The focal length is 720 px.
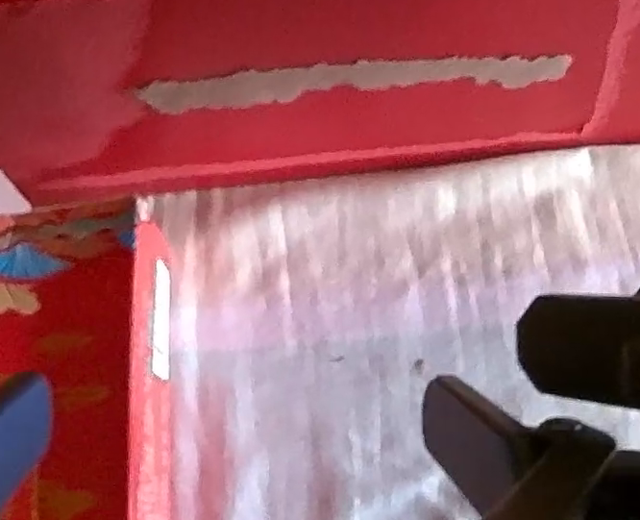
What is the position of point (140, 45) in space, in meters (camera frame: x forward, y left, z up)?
(0.161, 0.042, 0.051)

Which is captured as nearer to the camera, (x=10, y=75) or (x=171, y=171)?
(x=10, y=75)

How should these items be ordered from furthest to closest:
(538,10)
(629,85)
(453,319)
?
(453,319)
(629,85)
(538,10)

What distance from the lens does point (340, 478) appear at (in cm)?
20.8

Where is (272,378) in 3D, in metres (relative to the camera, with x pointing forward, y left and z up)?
(0.220, 0.014, -0.037)

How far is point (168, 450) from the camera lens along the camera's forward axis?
8.29 inches

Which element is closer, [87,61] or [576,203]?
[87,61]

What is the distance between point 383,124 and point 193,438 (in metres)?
0.112

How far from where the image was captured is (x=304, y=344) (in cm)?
22.3

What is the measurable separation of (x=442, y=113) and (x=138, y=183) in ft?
0.331

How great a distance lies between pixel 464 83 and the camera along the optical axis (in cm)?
19.0

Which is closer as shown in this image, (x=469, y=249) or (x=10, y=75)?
(x=10, y=75)

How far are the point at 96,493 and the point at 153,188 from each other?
0.352 ft

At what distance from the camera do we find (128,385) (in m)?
0.178

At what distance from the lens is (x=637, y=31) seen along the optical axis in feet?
0.561

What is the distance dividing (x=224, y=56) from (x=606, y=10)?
9.7cm

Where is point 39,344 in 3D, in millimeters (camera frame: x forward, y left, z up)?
(186, 77, -24)

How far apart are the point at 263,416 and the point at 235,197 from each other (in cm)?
7.4

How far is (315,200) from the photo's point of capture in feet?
0.775

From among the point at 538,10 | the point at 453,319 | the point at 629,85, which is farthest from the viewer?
the point at 453,319

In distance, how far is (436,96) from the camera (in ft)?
0.641

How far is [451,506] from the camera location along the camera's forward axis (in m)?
0.202

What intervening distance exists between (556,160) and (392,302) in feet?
0.243
